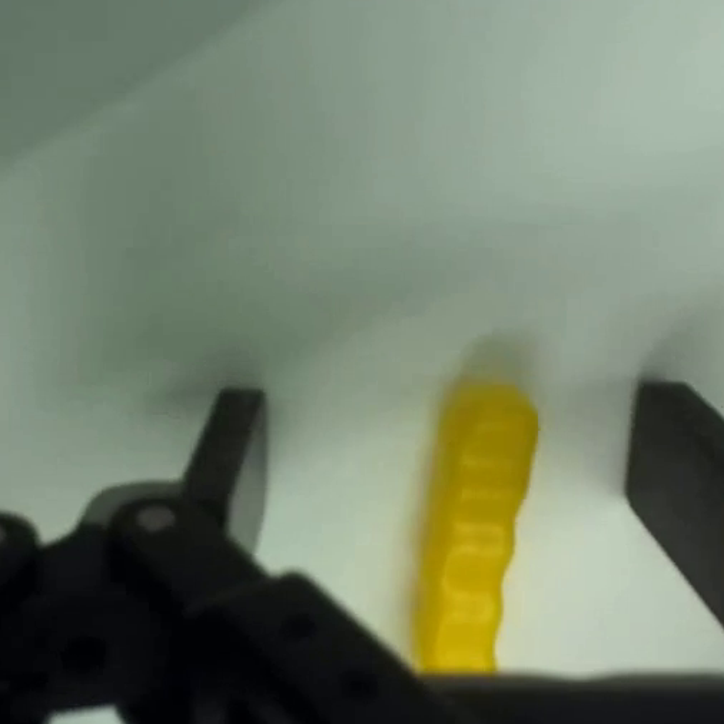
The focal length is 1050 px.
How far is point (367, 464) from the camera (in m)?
0.167
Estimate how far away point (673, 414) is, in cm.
15.8
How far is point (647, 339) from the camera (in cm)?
16.3
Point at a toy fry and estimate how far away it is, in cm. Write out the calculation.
Position in the image: (477, 520)
Opposite edges: (423, 520), (515, 537)
Apparent size = sqrt((515 - 423)^2 + (537 - 520)^2) = 94 px
Physical size: about 1.4 cm
Distance from the camera = focal length * physical size / apparent size = 1050 * 1.4 / 94 = 15.6 cm
